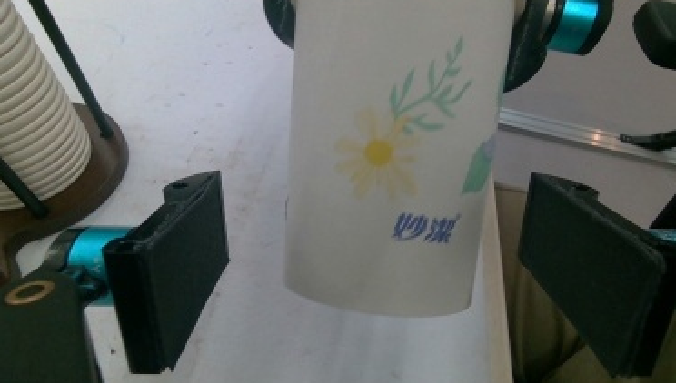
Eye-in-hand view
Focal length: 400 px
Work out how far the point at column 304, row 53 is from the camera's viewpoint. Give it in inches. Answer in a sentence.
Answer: Relative to the camera, the point at column 304, row 53 sits at a depth of 4.0 inches.
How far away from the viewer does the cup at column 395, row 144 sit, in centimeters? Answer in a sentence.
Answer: The cup at column 395, row 144 appears at a camera distance of 9.2 centimeters.
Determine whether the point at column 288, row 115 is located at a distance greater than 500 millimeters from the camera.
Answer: no
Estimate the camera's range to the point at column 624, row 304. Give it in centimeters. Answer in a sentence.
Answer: From where the picture was taken, the point at column 624, row 304 is about 7.0 centimeters away.
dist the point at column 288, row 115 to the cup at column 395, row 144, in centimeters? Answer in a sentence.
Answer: The 3D distance between the point at column 288, row 115 and the cup at column 395, row 144 comes to 21.5 centimeters.
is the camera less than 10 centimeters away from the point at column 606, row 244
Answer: yes
